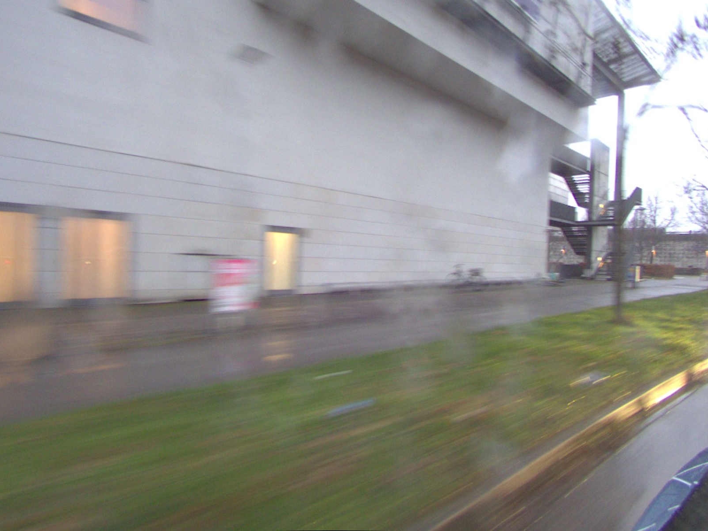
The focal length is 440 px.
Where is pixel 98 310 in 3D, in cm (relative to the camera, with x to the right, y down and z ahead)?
(-562, 95, 941)

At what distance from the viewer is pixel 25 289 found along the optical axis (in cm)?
911

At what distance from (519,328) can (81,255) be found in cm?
952

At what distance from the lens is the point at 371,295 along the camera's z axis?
14582 millimetres

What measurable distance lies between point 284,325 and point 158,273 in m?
4.77

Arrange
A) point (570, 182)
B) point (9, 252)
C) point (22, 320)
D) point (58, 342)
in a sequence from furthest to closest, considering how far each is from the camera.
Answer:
1. point (570, 182)
2. point (9, 252)
3. point (22, 320)
4. point (58, 342)

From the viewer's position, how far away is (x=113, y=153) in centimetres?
1019

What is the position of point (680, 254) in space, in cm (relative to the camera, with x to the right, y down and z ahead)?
(5433, -173, 7580)

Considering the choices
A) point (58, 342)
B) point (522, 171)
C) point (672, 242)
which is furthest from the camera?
point (672, 242)

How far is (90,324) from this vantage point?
7.65 metres

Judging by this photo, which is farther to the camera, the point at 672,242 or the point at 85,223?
the point at 672,242

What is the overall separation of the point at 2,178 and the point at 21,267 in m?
1.79

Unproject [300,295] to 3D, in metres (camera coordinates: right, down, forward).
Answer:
(-1.69, 0.91, 13.75)

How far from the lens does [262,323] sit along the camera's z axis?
331 inches

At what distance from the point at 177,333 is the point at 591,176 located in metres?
35.7

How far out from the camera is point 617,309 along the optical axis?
11614 millimetres

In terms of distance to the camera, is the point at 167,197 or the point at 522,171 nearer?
the point at 167,197

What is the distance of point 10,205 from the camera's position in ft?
28.9

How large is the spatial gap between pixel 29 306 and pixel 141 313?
7.99 ft

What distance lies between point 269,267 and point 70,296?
17.7 ft

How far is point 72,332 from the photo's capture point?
6874 mm

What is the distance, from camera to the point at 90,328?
7.29 m

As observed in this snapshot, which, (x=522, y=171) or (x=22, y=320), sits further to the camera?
(x=522, y=171)
